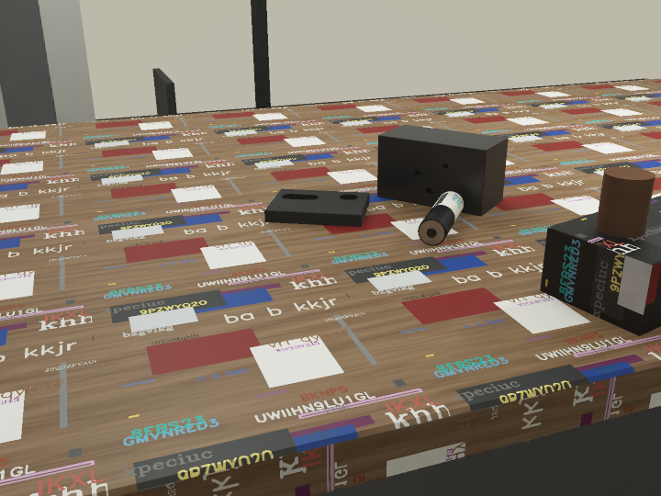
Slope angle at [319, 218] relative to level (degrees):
88°
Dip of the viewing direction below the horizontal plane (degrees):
22°
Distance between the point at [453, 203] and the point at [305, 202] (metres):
0.12 m
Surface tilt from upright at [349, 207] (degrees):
90°
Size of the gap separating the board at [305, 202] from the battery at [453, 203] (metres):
0.05 m
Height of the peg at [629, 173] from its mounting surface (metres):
0.04 m
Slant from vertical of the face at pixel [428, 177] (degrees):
0°
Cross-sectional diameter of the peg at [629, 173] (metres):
0.03 m
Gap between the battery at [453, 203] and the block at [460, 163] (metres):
0.01 m
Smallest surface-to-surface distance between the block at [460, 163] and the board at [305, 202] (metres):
0.02 m
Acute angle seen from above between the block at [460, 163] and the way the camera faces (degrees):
56°
